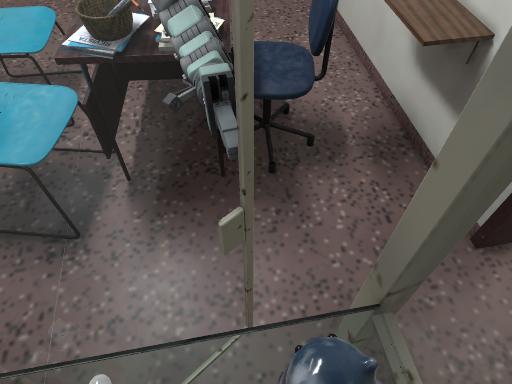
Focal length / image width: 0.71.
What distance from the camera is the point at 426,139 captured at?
6.313 ft

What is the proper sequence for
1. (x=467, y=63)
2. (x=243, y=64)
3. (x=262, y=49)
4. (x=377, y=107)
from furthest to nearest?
(x=377, y=107)
(x=262, y=49)
(x=467, y=63)
(x=243, y=64)

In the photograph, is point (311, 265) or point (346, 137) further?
point (346, 137)

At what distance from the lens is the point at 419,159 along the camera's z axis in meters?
1.98

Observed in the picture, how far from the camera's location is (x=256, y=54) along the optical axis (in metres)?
1.74

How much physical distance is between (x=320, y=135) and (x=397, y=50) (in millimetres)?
645

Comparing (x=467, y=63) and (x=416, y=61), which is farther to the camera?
(x=416, y=61)

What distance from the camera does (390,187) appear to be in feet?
6.11

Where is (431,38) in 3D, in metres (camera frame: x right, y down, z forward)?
(0.656, -0.574, 1.374)

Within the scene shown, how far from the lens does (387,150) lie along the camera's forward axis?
79.56 inches

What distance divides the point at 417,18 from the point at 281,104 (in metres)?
0.94

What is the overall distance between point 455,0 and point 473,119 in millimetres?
1787

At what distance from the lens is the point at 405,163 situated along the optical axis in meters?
1.96

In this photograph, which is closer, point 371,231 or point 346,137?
point 371,231

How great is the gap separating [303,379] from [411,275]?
0.11 m

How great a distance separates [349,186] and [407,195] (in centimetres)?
28.6

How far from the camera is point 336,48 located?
8.676ft

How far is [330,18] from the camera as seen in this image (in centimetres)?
132.9

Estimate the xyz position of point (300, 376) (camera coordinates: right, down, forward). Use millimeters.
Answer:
(19, 79, 158)

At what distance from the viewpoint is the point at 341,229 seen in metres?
1.71

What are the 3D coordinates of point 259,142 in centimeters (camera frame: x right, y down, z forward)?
(2.0, -27.6, 205.2)

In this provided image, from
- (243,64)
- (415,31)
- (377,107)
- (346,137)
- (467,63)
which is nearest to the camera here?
(243,64)

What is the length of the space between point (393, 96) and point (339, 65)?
508mm
